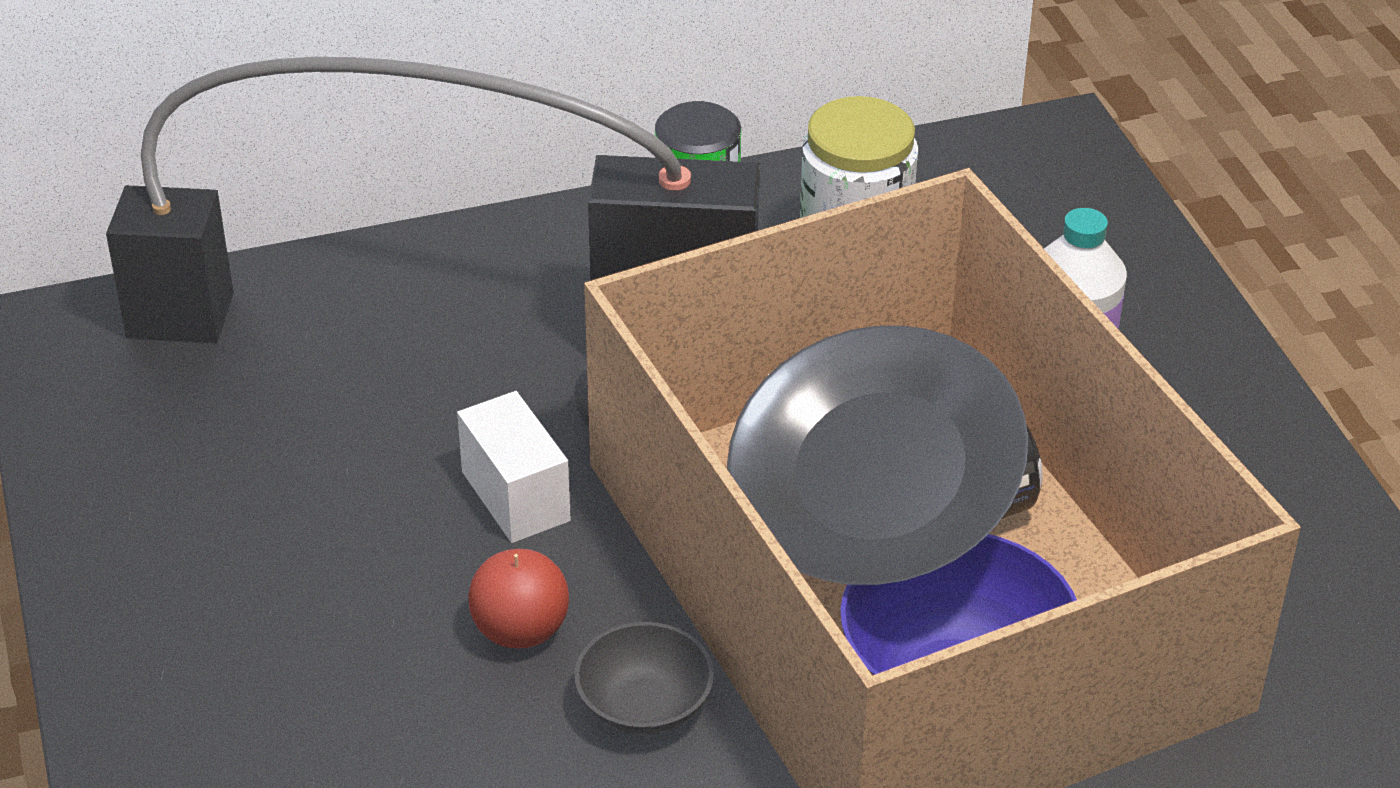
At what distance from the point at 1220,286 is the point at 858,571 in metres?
0.496

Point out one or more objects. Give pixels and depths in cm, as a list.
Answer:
- bowl (644, 677): 166.8 cm

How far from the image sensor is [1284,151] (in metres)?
3.390

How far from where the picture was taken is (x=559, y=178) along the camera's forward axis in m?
2.258

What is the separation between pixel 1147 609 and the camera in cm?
152.2

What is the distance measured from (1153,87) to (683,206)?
183.7cm

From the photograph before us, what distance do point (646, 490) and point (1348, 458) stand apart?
51.9 centimetres

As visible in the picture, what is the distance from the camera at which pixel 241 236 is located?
7.198 ft

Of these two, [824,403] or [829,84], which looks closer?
[824,403]

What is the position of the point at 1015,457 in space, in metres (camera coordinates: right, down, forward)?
(0.207, 0.042, 1.658)

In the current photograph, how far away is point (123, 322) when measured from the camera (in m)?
1.912

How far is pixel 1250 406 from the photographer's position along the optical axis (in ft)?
6.147

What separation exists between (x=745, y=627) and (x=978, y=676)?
0.184 meters

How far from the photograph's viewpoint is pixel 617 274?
5.632 feet

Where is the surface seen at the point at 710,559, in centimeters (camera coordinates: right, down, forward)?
(0.7, 10.7, 163.6)

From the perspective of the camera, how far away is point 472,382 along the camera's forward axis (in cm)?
188.9

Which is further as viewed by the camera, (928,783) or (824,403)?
(824,403)
